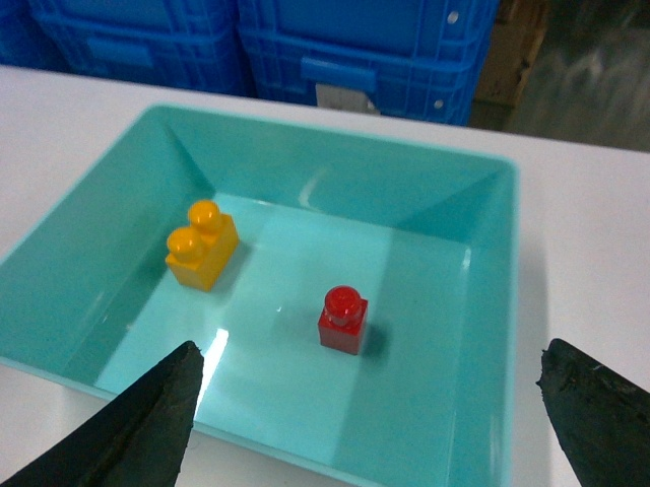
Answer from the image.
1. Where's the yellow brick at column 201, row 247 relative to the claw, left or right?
It's left for the yellow brick at column 201, row 247.
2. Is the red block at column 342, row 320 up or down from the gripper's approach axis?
Go down.
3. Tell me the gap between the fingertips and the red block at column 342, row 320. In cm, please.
The gap is 18.7 cm.
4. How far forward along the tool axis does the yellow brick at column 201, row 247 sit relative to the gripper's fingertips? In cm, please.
21.1 cm forward.
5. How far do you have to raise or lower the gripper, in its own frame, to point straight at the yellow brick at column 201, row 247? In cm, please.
Go 9.1 cm down.
